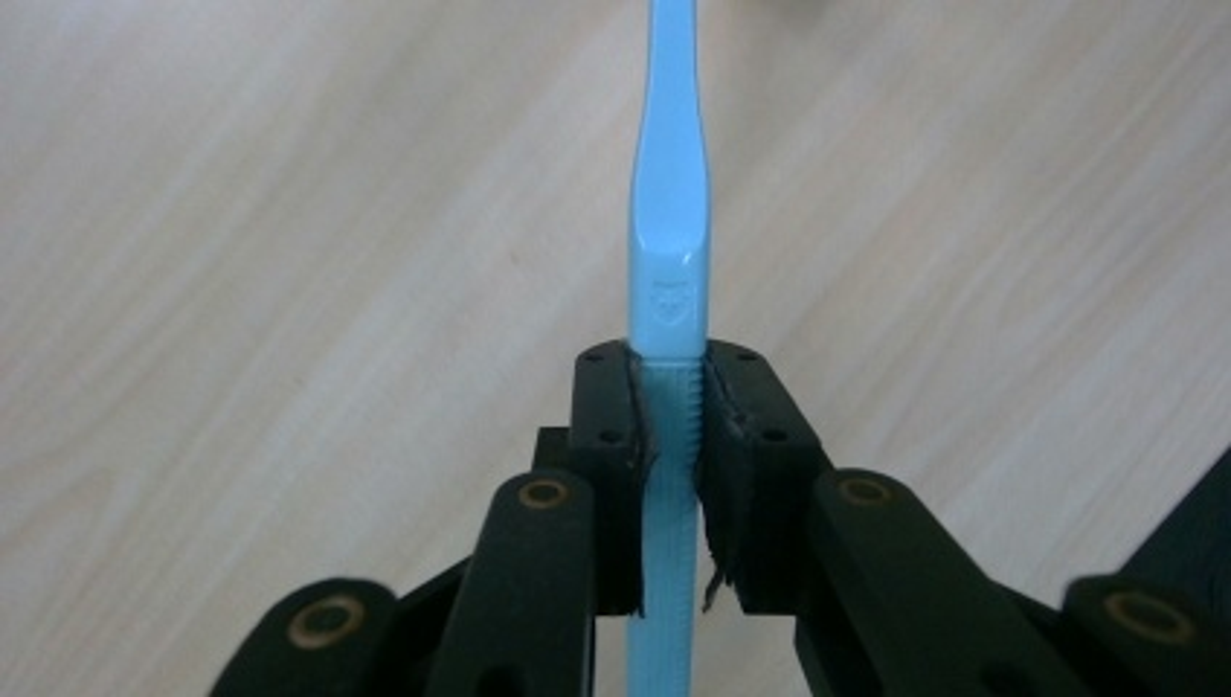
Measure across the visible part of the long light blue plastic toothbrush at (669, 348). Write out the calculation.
Actual size ≈ 1.1 cm
Opposite edges: (630, 348), (703, 348)
Size in pixels = 703 - 630 = 73 px
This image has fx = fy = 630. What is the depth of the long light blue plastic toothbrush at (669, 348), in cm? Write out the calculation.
Distance from the camera = focal length · actual size / size in pixels = 630 · 1.1 / 73 = 9.5 cm
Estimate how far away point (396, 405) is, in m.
0.189
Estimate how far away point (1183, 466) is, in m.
0.171
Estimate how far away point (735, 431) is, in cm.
8.0
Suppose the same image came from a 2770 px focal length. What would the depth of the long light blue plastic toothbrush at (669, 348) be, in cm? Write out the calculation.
Distance from the camera = focal length · actual size / size in pixels = 2770 · 1.1 / 73 = 41.7 cm
